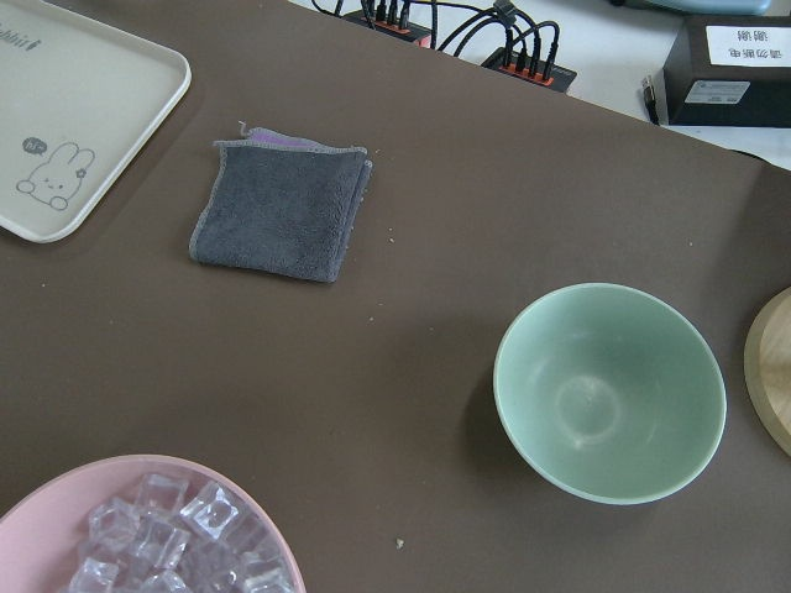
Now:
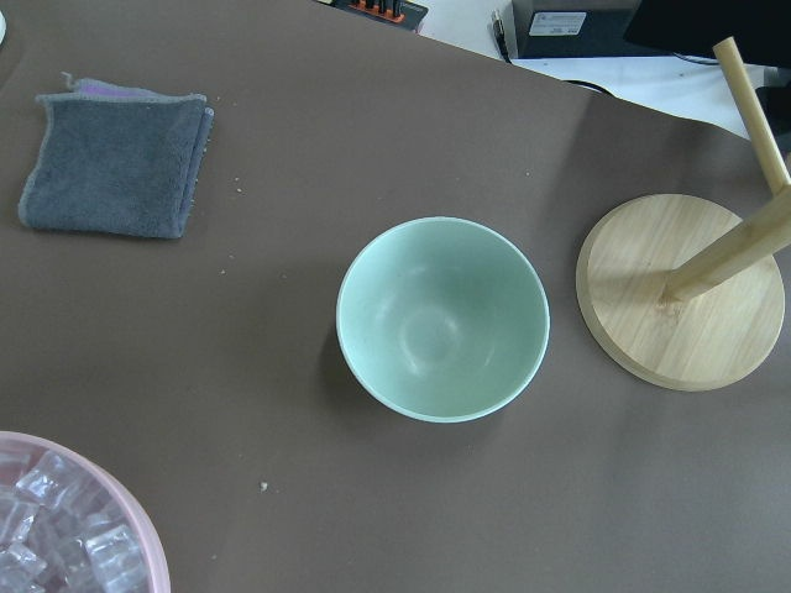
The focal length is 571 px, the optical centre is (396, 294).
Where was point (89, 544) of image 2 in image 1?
[247, 583]
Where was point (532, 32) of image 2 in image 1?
[688, 100]
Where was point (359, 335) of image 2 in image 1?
[512, 398]
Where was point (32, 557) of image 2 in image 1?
[181, 586]
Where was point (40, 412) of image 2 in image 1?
[190, 438]
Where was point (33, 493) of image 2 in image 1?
[197, 522]
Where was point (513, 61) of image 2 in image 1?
[665, 127]
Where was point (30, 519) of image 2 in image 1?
[182, 546]
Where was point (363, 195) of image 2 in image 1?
[515, 254]
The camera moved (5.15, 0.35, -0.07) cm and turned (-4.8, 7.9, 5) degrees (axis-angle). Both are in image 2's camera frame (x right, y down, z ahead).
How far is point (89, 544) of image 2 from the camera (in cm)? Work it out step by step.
In image 1: (247, 583)
Lens distortion: small
With the camera's turn undone = (247, 583) rotated by (4.8, -7.9, -5) degrees = (191, 551)
Parallax in x = 191 - 89 = 102 px
Pixels from centre = 191 - 396 = -205 px
Depth = (focal length * move right - pixels from centre * move ahead) / parallax = (571 * 5.15 - (-205) * (-0.07)) / 102 = (2940.65 - 14.35) / 102 = 2926.3 / 102 = 28.7 cm
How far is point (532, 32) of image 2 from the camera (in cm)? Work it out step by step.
In image 1: (688, 100)
Lens distortion: small
With the camera's turn undone = (688, 100) rotated by (4.8, -7.9, -5) degrees = (583, 37)
Parallax in x = 583 - 532 = 51 px
Pixels from centre = 583 - 396 = 187 px
Depth = (focal length * move right - pixels from centre * move ahead) / parallax = (571 * 5.15 - 187 * (-0.07)) / 51 = (2940.65 - (-13.09)) / 51 = 2953.74 / 51 = 57.9 cm
